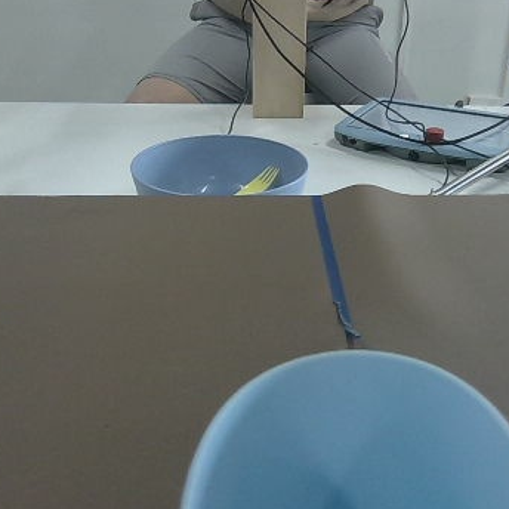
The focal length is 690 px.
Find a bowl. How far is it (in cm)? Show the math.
Location: (212, 164)
Edge pixels: (130, 164), (307, 164)
Size in pixels = 307 - 130 = 177 px
Real size: about 19.6 cm
Distance = focal length * real size / size in pixels = 690 * 19.6 / 177 = 76.4 cm
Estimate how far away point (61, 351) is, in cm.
43.9
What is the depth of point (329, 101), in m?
1.411
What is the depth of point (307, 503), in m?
0.194
